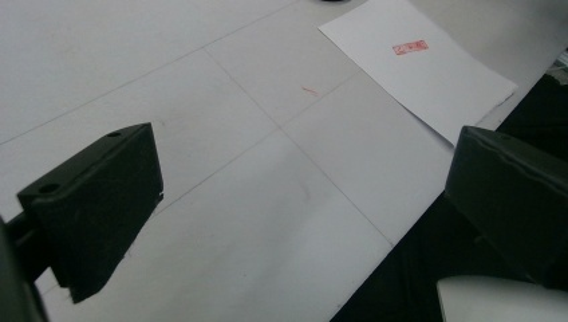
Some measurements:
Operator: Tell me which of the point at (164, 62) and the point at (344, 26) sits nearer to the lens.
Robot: The point at (164, 62).
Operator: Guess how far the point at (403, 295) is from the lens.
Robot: 227 millimeters.
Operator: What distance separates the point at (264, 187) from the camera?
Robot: 184 millimeters.
